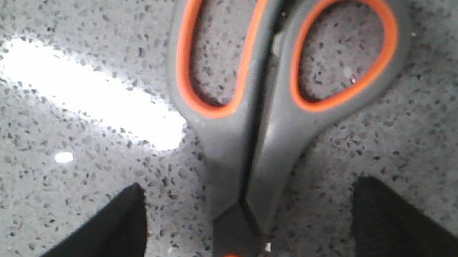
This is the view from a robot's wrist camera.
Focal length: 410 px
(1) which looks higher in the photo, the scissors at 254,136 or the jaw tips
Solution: the scissors at 254,136
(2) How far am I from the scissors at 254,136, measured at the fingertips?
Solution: 33 millimeters
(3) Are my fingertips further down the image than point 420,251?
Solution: no
